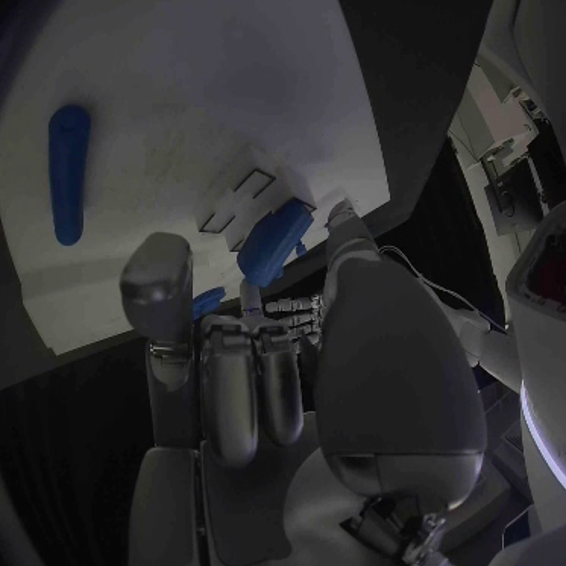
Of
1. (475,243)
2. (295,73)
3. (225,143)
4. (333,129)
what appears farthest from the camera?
(475,243)

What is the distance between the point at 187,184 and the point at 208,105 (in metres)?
0.04

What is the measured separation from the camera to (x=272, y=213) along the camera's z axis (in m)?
0.14

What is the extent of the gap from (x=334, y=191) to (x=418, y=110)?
0.10 meters

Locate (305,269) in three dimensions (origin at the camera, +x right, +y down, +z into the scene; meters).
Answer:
(0.068, -0.033, 0.612)

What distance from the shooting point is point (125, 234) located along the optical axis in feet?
0.35

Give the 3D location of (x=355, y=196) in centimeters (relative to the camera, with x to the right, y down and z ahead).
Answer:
(8.6, -8.5, 22.9)

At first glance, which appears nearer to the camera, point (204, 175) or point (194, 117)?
point (194, 117)

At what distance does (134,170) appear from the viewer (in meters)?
0.08

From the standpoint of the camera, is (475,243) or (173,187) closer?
(173,187)

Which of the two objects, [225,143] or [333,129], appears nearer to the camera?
[225,143]

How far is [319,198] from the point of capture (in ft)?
0.64

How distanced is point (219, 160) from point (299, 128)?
4.6 cm

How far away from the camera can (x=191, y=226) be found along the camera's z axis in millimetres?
144

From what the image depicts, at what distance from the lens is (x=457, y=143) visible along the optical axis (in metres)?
0.95

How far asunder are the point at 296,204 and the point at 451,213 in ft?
4.38

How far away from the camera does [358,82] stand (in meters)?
0.09

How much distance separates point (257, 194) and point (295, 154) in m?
0.03

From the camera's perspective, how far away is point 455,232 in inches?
37.23

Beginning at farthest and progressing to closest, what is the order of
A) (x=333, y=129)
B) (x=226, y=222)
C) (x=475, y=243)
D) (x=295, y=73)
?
(x=475, y=243) → (x=226, y=222) → (x=333, y=129) → (x=295, y=73)

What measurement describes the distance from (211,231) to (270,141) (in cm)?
6.4

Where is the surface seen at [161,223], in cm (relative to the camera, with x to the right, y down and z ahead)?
(-8.0, -3.2, 12.1)

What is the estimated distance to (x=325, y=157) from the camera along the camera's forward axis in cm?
13.8
